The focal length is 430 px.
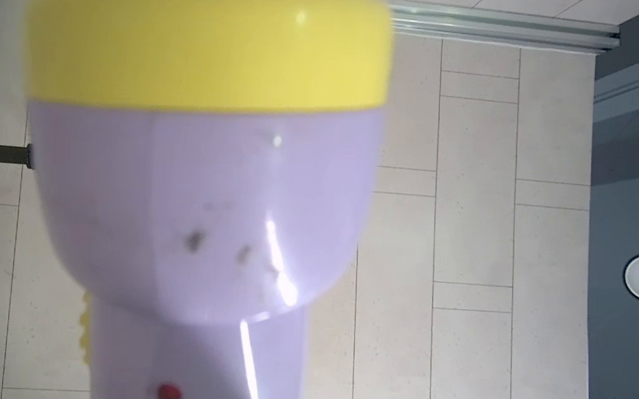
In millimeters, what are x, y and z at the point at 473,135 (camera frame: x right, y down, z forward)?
(220, -90, 757)

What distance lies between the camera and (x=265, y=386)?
0.067m

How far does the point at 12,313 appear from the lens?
47.5 cm

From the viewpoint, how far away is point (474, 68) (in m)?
0.768

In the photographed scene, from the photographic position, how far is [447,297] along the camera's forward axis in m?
0.716

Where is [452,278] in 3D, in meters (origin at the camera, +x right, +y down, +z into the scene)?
(0.186, 0.115, 0.722)

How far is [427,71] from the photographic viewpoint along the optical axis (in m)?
0.738

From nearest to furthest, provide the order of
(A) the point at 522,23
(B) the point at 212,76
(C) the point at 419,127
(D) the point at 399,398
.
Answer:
1. (B) the point at 212,76
2. (D) the point at 399,398
3. (C) the point at 419,127
4. (A) the point at 522,23

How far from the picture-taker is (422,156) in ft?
2.369

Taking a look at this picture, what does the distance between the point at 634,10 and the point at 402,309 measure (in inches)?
20.51

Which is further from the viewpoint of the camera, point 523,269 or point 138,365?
point 523,269

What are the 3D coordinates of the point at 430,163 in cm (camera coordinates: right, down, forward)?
(15.4, -5.0, 72.6)

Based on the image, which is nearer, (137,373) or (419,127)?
(137,373)

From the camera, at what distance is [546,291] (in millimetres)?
779

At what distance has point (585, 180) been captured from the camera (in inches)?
32.37

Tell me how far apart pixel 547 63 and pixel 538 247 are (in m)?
0.276

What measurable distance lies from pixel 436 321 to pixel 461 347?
0.177 ft

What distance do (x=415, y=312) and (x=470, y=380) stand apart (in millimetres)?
128

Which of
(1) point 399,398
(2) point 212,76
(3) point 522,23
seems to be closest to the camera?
(2) point 212,76

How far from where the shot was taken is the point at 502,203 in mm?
765

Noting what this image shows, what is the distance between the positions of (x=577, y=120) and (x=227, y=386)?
0.873 metres

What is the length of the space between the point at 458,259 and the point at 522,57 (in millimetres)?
321
